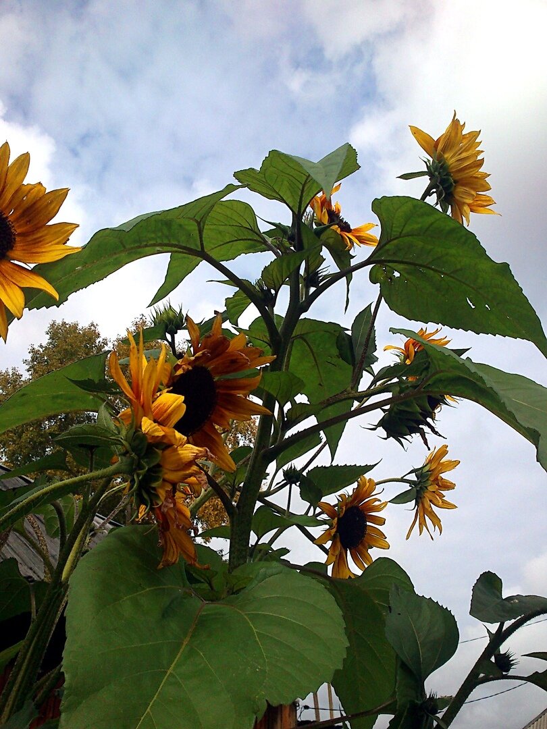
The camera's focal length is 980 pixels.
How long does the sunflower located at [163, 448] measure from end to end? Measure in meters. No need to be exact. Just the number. 0.22
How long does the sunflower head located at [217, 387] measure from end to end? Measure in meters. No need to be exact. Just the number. 0.15
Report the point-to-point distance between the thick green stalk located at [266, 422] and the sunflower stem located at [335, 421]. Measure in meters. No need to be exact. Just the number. 0.08
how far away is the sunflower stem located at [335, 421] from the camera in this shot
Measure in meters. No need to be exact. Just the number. 1.09
